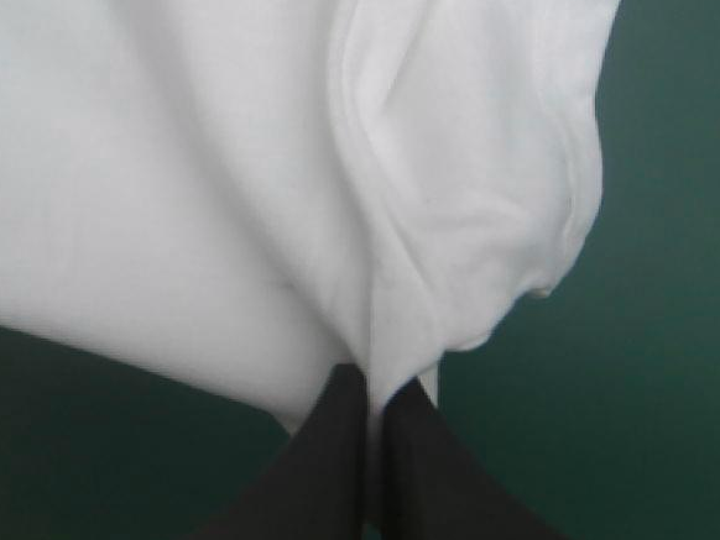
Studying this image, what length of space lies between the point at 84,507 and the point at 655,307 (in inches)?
9.22

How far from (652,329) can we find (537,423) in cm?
5.4

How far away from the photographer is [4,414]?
0.25m

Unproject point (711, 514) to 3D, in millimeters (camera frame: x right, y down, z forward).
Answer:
(131, 91, 232)

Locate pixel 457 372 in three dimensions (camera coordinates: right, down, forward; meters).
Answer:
(0.036, 0.039, 0.231)

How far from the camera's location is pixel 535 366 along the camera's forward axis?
0.747ft

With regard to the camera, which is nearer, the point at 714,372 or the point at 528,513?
the point at 528,513

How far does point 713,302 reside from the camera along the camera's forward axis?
0.22 m

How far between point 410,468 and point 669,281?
170 mm

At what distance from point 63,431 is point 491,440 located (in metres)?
0.17

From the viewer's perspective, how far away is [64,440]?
0.25m

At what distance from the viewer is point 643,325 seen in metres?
0.22

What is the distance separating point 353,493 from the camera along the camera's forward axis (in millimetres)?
76

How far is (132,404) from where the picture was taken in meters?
0.24

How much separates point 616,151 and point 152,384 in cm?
19.1

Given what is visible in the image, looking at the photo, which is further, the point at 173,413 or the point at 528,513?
the point at 173,413

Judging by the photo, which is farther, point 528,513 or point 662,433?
point 662,433

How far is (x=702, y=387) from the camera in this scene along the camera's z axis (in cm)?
22.3

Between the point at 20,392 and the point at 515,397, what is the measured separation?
0.632 feet

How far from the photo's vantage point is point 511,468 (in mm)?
237

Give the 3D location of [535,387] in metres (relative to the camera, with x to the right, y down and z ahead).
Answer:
(0.065, 0.044, 0.229)
